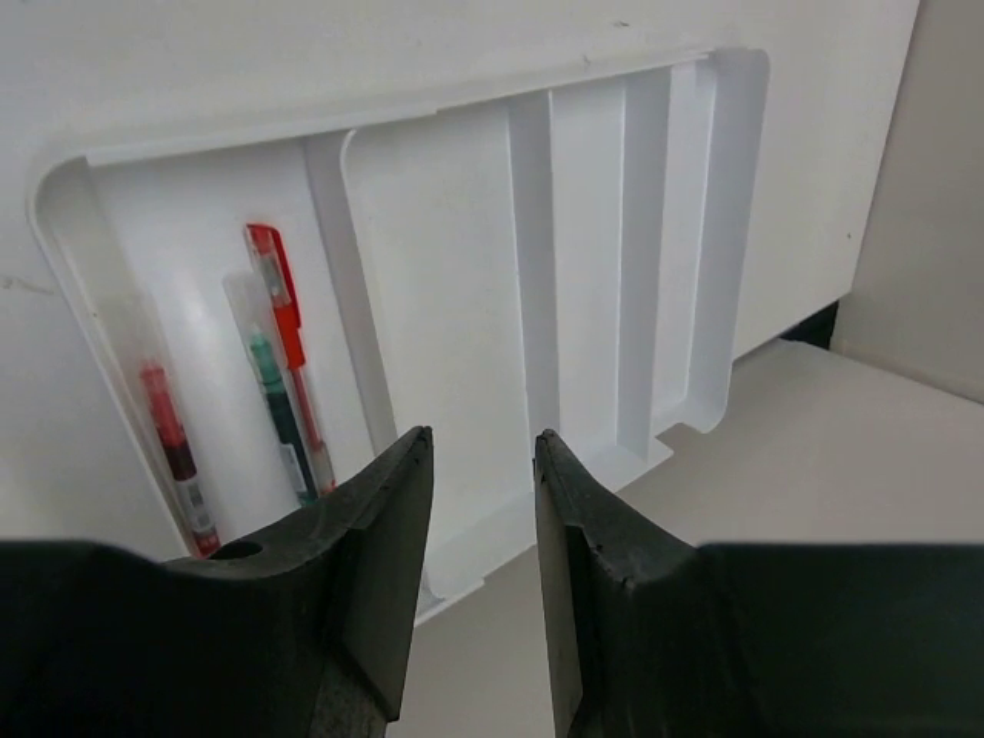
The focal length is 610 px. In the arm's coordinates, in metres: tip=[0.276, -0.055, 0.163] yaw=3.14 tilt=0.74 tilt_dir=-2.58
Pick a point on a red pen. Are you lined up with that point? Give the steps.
Red pen: pixel (172, 437)
Where the gripper would land if lowered straight down: (279, 274)
Offset right in the picture ≈ -0.057 m
Offset up in the picture ≈ -0.058 m
Picture right, in the arm's axes = (cos(yaw), sin(yaw)) = (cos(3.14), sin(3.14)) = (-1.000, 0.002)
Picture up, in the arm's axes = (-sin(yaw), cos(yaw)) = (-0.002, -1.000)
Move = offset right * picture right + offset up * picture up = -0.057 * (-1.000, 0.002) + (-0.058) * (-0.002, -1.000) = (0.057, 0.058) m
Target = tip + move = (0.276, -0.055) + (0.057, 0.058) = (0.333, 0.003) m
Distance to move = sqrt(0.057^2 + 0.058^2) = 0.081 m
Lined up (within 0.02 m)? 0.081 >= 0.02, so no
